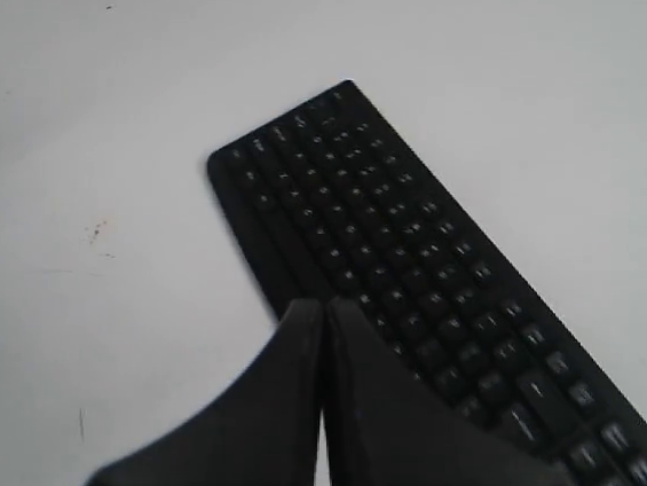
Question: Is the surface at (381, 134) more distant from the camera than 40 inches?
Answer: No

Question: Under 20 inches from the camera, the surface at (241, 261)?
Answer: Yes

Question: What's the z-distance of the surface at (221, 385) from the camera in inches?
Answer: Looks like 14.4 inches.

